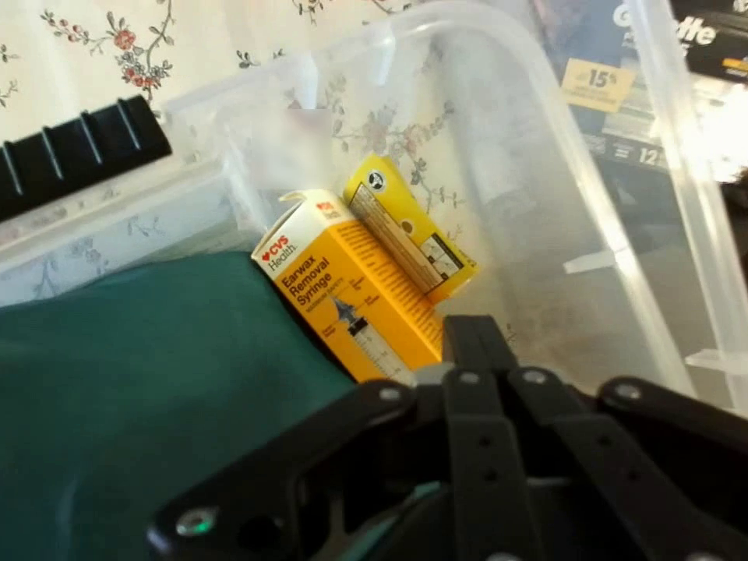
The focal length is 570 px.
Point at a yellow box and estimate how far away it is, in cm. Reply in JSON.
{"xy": [333, 271], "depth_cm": 28.1}
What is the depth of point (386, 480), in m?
0.12
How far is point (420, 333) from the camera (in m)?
0.28
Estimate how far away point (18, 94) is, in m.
0.39
